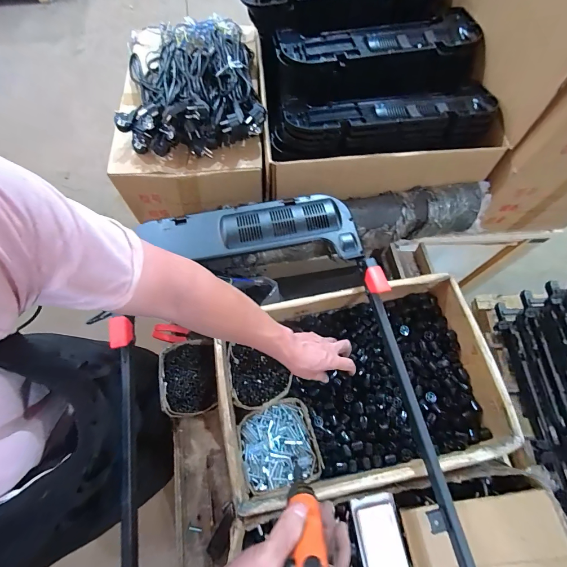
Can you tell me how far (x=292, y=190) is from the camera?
77.8 centimetres

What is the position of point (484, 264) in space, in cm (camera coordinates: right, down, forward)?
(73.3, -6.9, 116.6)

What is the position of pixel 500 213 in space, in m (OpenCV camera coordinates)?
(0.597, -0.192, 0.881)

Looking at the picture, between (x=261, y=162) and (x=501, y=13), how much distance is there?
0.67 m

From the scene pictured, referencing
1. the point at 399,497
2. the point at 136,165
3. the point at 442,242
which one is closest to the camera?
the point at 399,497

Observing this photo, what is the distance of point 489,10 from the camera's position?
0.79 meters

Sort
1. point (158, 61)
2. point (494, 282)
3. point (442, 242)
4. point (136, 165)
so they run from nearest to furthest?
point (136, 165)
point (158, 61)
point (442, 242)
point (494, 282)

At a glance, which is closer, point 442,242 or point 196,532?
point 196,532

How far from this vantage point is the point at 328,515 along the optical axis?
400 millimetres

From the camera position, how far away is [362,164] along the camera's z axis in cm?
70.6

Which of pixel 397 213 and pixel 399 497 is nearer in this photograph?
pixel 399 497

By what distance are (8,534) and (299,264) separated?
947 mm

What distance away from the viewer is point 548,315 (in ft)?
4.02

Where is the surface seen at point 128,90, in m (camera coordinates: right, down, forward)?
(-0.397, -0.495, 0.820)

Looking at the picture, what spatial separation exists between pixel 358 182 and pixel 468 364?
18.29 inches

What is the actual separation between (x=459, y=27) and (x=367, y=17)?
229mm

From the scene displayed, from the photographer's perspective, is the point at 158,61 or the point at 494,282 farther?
the point at 494,282

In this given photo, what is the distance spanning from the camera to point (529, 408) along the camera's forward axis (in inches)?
51.48

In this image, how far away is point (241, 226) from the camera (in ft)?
2.21

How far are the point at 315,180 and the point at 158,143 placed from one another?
0.36 metres

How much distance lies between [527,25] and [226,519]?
1.25 m

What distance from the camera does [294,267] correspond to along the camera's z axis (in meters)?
1.14

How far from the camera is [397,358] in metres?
0.59
